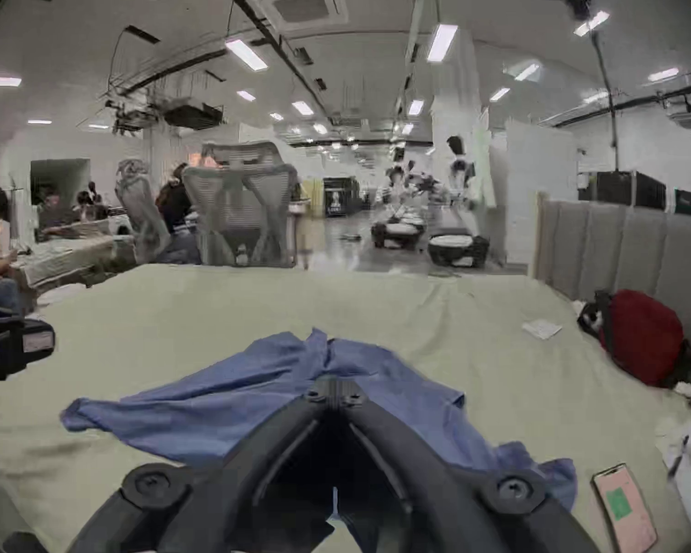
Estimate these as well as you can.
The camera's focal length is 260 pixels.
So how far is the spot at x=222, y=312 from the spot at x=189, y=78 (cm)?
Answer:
approximately 772.8 cm
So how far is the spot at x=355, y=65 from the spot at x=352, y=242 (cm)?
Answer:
approximately 502.2 cm
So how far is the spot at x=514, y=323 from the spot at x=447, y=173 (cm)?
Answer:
approximately 257.1 cm
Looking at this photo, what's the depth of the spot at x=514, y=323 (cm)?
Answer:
approximately 59.9 cm
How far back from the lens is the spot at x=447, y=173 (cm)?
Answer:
approximately 269.3 cm
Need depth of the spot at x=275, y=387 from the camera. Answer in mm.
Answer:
approximately 407 mm
